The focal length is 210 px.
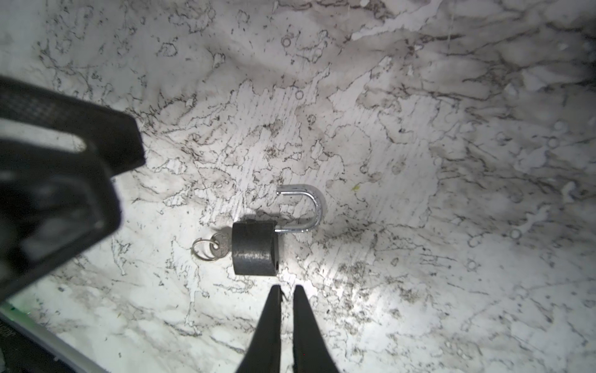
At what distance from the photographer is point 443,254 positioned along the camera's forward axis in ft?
0.395

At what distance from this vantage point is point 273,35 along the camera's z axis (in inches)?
5.09

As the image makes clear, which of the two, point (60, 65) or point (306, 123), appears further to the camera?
point (60, 65)

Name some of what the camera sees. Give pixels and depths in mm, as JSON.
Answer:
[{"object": "dark padlock", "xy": [254, 249], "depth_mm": 127}, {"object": "marble worktop", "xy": [419, 96], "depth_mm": 116}]

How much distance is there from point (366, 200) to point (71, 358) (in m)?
0.285

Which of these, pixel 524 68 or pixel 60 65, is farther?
pixel 60 65

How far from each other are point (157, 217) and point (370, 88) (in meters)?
0.169

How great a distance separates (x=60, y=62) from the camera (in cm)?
16.3

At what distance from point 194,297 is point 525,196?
215 millimetres

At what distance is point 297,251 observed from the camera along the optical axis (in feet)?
0.451

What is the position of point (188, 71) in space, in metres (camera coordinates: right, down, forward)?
(-0.069, -0.069, 0.142)

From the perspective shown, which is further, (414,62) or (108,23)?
(108,23)

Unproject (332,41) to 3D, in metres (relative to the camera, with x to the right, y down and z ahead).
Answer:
(0.025, -0.076, 0.123)

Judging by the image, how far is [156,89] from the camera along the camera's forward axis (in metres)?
0.148

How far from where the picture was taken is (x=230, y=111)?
0.139 m

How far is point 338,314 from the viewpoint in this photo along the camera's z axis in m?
0.136

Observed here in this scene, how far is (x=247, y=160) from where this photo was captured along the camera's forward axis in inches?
5.48

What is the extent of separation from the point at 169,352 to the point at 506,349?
8.92 inches
